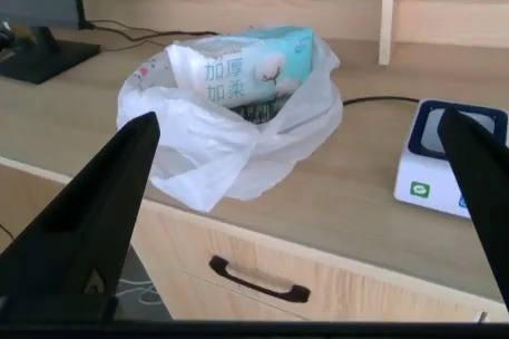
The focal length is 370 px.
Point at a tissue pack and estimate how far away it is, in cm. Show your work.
Position in the image: (253, 60)
Opposite edges: (239, 35), (250, 103)
Size in the image = sqrt((250 - 239)^2 + (103 - 35)^2) = 69 px
True size: about 9.4 cm
Distance = focal length * true size / size in the image = 370 * 9.4 / 69 = 50.4 cm
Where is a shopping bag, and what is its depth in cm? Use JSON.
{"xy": [216, 165], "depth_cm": 34.9}
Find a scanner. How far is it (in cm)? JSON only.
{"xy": [427, 174], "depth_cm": 35.7}
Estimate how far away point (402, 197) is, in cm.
38.2
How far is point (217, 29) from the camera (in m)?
0.843
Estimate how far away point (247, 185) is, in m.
0.350
